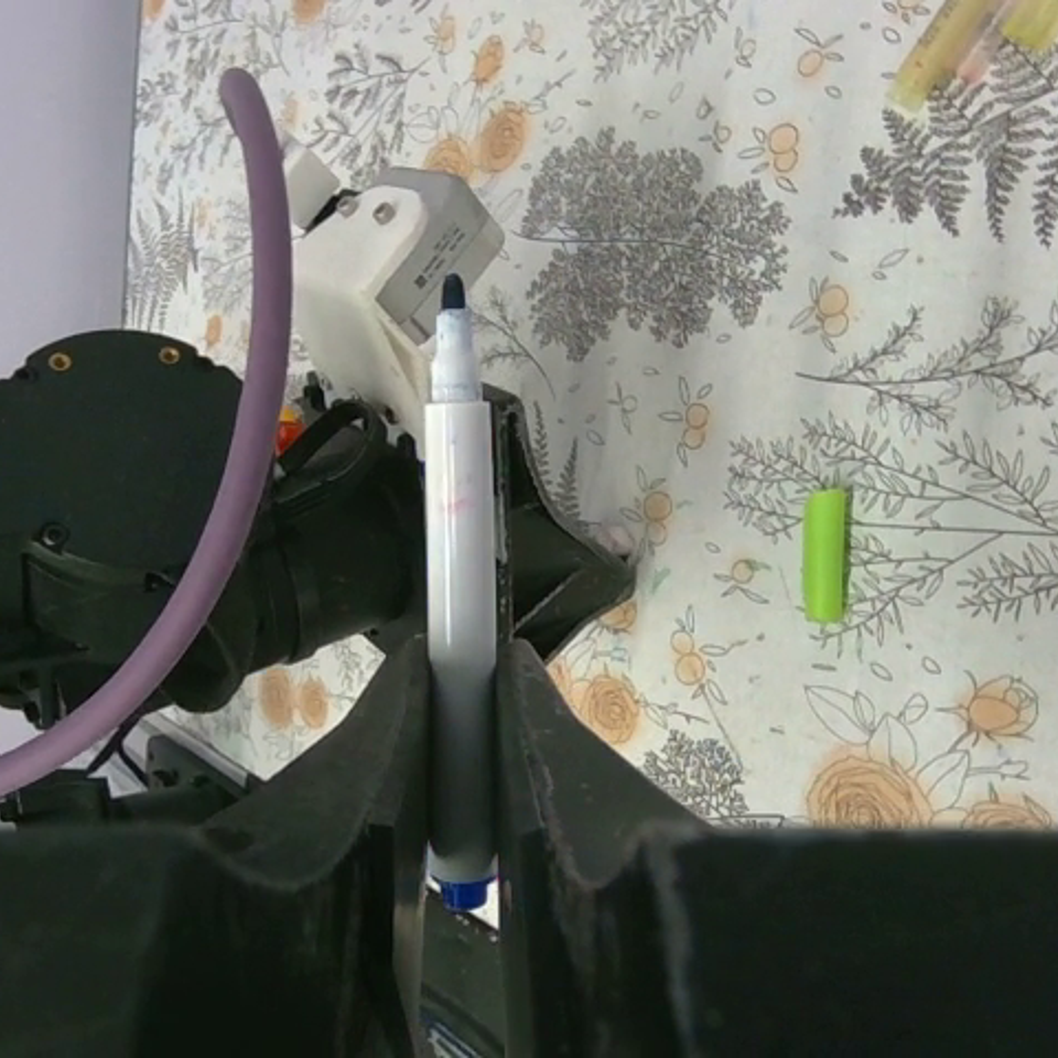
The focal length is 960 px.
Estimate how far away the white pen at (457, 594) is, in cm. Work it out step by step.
Actual size ≈ 1.0 cm
Endpoints: (426, 594), (499, 594)
Apparent size = 499 - 426 = 73 px
Depth = focal length · actual size / apparent size = 960 · 1.0 / 73 = 13.2 cm
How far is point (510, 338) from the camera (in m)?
0.41
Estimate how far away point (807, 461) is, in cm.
31.2
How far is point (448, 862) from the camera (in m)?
0.12
